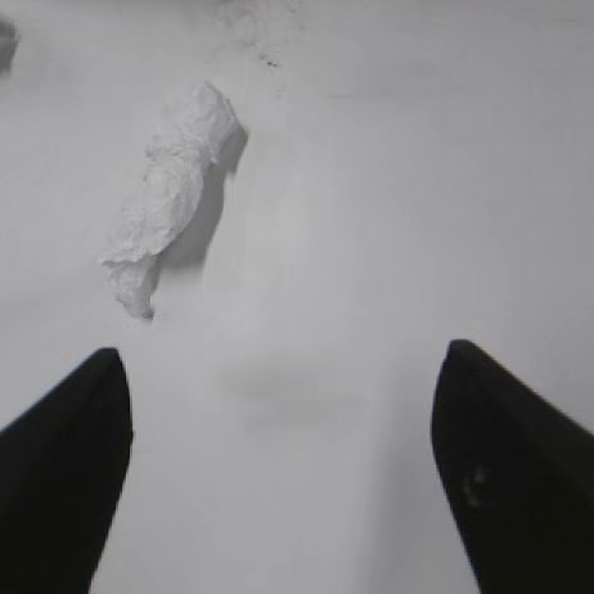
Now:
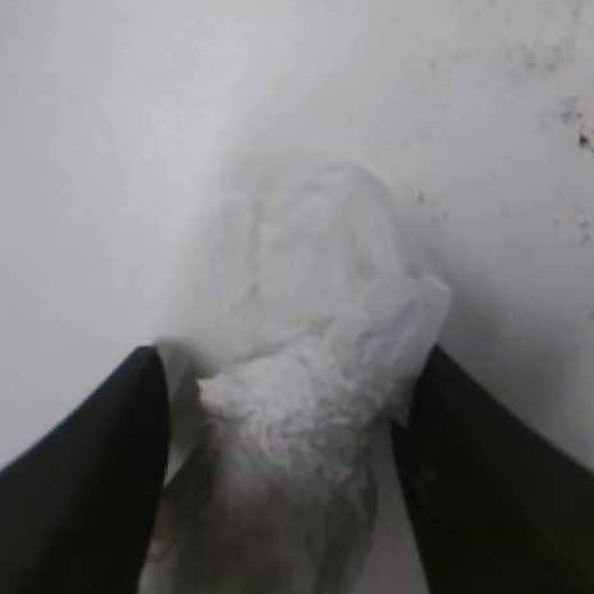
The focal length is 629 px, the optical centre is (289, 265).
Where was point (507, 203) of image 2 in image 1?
[264, 94]
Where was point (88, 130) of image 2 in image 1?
[117, 104]
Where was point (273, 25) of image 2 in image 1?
[175, 56]
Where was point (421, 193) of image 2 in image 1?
[232, 96]
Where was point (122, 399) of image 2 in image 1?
on the gripper
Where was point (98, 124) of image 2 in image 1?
[120, 101]
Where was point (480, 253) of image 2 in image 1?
[259, 114]
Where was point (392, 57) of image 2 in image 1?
[216, 56]
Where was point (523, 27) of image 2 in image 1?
[257, 37]
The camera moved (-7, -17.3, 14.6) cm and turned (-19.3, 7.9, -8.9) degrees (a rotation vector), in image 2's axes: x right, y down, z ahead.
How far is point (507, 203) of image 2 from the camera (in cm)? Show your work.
In image 1: (264, 94)
Lens distortion: small
Corrected for the turn = (264, 94) rotated by (19.3, -7.9, 8.9) degrees = (214, -181)
Shift in y = -181 - 203 = -384 px
Pixels from centre = -181 - 265 = -446 px
Depth = (focal length · move down - pixels from centre · move ahead) / shift = (629 · (-17.3) - (-446) · 14.6) / (-384) = (-10881.7 - (-6511.6)) / (-384) = -4370.1 / (-384) = 11.4 cm
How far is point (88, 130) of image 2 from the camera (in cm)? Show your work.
In image 1: (117, 104)
Lens distortion: small
Corrected for the turn = (117, 104) rotated by (19.3, -7.9, 8.9) degrees = (31, -211)
Shift in y = -211 - 130 = -341 px
Pixels from centre = -211 - 265 = -476 px
Depth = (focal length · move down - pixels from centre · move ahead) / shift = (629 · (-17.3) - (-476) · 14.6) / (-341) = (-10881.7 - (-6949.6)) / (-341) = -3932.1 / (-341) = 11.5 cm
